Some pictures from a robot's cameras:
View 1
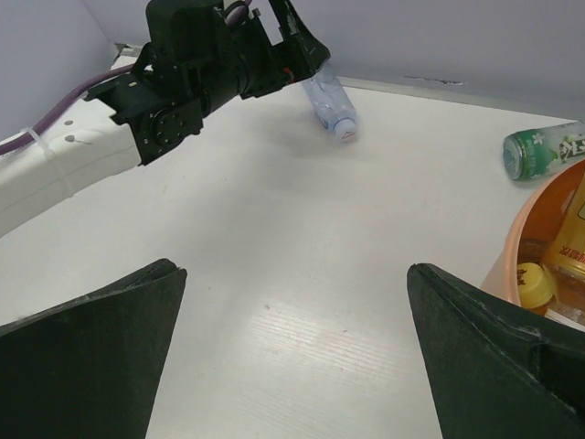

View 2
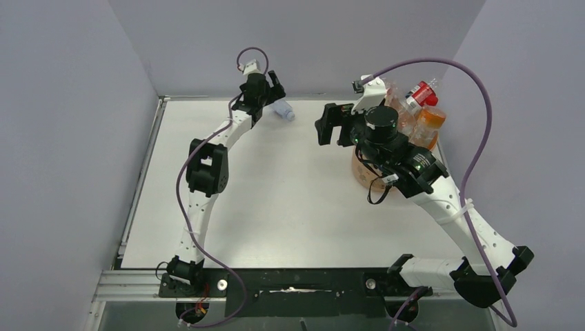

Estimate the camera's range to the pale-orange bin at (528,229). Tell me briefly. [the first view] The camera is 284 millimetres from the pale-orange bin at (528,229).
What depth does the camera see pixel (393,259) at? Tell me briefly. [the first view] The camera is 528 millimetres from pixel (393,259).
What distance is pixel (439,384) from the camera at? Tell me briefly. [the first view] The camera is 115 millimetres from pixel (439,384).
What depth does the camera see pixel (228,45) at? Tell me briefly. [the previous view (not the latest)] Roughly 389 millimetres from the viewpoint.
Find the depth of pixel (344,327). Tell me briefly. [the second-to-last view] Depth: 503 millimetres.
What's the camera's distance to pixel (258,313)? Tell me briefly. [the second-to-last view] Its depth is about 532 millimetres.
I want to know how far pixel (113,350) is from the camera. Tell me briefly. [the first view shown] About 96 millimetres from the camera.
